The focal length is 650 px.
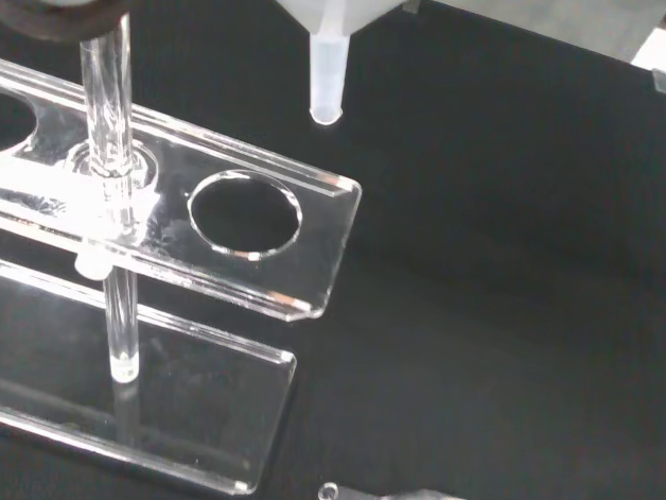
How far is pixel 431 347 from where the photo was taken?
0.476m

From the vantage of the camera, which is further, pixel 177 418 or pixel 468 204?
pixel 468 204

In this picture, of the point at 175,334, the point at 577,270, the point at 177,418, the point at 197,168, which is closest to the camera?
the point at 197,168

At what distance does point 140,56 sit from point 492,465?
459mm

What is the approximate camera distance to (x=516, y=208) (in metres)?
0.590

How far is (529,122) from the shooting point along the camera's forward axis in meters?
0.676

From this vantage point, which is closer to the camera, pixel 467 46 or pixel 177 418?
pixel 177 418

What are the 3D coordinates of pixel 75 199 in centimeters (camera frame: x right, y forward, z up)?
(-10.1, 25.7, 2.0)

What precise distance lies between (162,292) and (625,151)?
1.644ft

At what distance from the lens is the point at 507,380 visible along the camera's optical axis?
0.474 metres

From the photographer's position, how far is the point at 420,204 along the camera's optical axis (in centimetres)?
56.6

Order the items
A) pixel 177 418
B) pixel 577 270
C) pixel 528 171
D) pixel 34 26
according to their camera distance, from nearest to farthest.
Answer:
pixel 34 26 < pixel 177 418 < pixel 577 270 < pixel 528 171

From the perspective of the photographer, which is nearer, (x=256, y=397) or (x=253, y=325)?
(x=256, y=397)

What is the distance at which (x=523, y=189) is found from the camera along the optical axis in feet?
1.998

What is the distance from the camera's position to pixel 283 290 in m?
0.252

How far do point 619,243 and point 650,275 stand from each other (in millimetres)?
38

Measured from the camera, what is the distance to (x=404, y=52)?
2.304 feet

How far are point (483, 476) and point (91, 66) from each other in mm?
339

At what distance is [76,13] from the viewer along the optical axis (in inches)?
7.97

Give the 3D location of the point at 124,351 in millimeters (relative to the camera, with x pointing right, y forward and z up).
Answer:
(-123, 386, -60)

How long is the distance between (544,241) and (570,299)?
0.200 ft

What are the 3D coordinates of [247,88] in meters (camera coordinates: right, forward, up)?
(-0.079, 0.607, 0.151)

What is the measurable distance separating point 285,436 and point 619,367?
271mm
